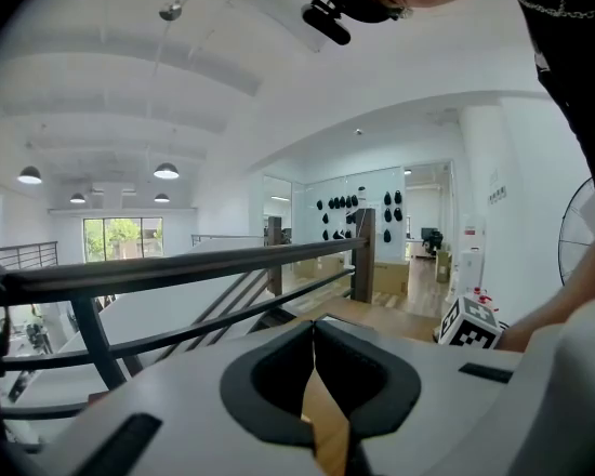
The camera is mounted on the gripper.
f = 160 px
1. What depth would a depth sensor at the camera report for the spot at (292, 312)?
Maybe 2.01 meters.
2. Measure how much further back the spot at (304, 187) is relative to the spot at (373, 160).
By about 1.29 meters.
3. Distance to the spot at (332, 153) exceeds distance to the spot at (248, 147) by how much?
Something like 1.04 meters.
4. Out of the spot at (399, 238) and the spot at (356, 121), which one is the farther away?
the spot at (399, 238)
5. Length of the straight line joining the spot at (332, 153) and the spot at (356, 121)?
It's about 2.51 meters.
